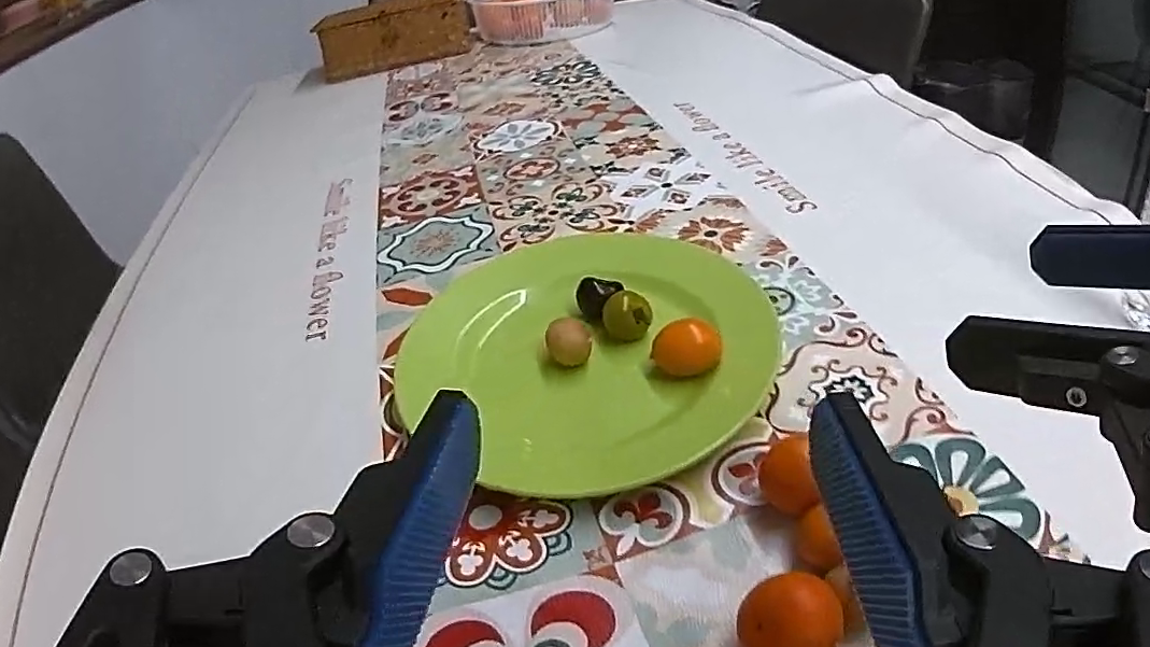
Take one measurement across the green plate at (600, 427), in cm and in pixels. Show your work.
Real size ≈ 21.6 cm
Edges: (396, 397), (780, 333)
Size in pixels = √((780 - 396)² + (397 - 333)²) = 389 px
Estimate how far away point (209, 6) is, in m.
1.584
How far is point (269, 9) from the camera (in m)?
1.669
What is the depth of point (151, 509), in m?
0.285
